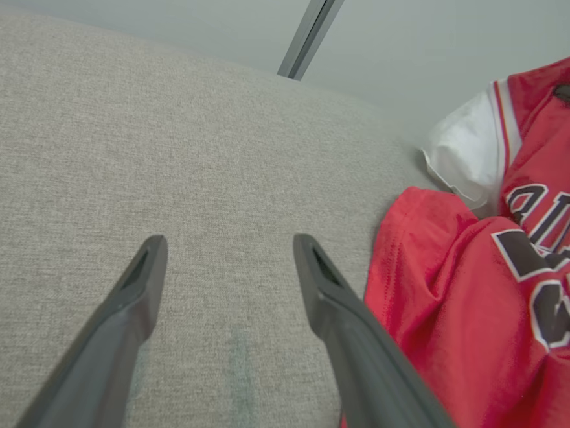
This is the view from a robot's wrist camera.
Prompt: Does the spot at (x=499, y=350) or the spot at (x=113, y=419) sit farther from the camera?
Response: It would be the spot at (x=499, y=350).

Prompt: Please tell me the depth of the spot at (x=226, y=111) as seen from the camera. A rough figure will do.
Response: The spot at (x=226, y=111) sits about 272 millimeters away.

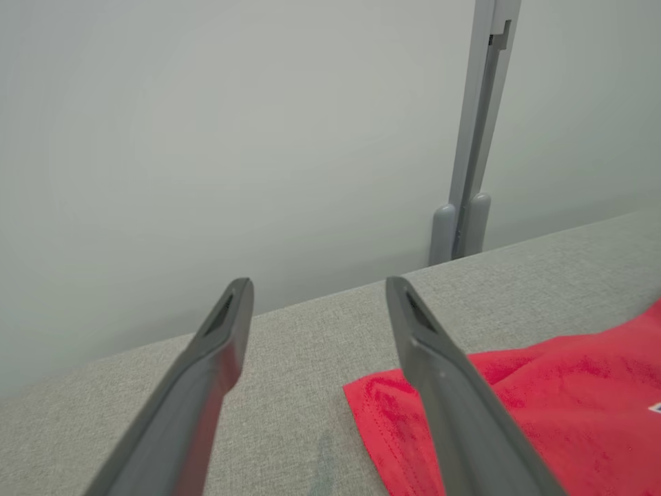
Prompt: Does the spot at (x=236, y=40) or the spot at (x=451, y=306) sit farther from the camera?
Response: It would be the spot at (x=236, y=40).

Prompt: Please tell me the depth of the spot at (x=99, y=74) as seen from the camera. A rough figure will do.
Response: The spot at (x=99, y=74) sits about 346 millimeters away.

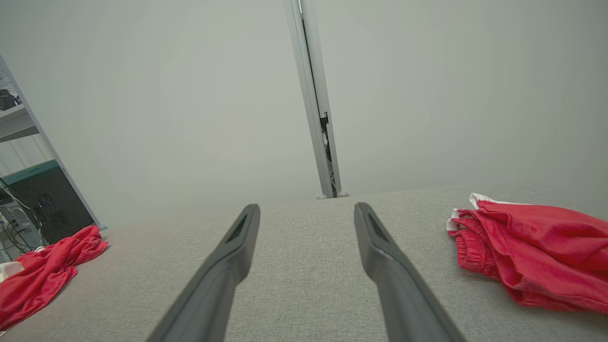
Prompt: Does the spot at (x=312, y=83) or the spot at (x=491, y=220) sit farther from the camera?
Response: It would be the spot at (x=312, y=83).

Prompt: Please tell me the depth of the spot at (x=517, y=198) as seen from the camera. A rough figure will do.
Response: The spot at (x=517, y=198) sits about 355 millimeters away.

